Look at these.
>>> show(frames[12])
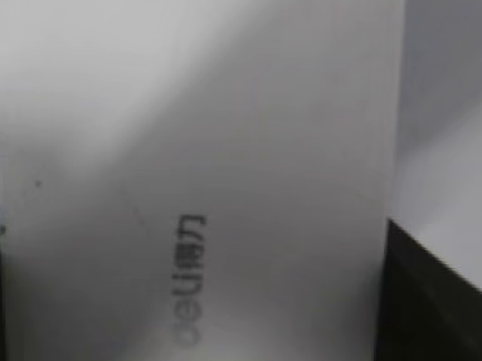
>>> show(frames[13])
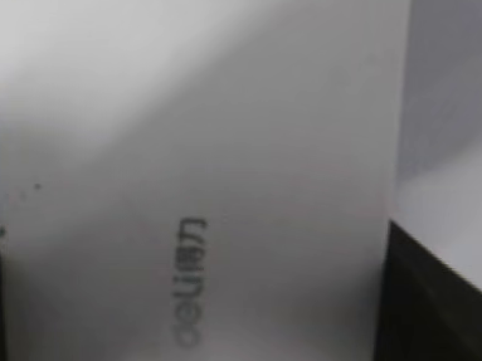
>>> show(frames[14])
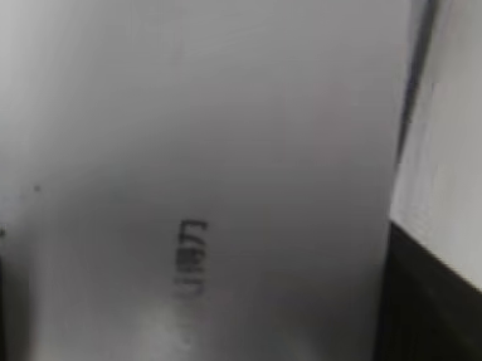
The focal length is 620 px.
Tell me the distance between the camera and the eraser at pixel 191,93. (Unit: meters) 0.090
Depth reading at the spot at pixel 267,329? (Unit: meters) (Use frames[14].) 0.104
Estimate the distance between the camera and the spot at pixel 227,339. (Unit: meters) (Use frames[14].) 0.104
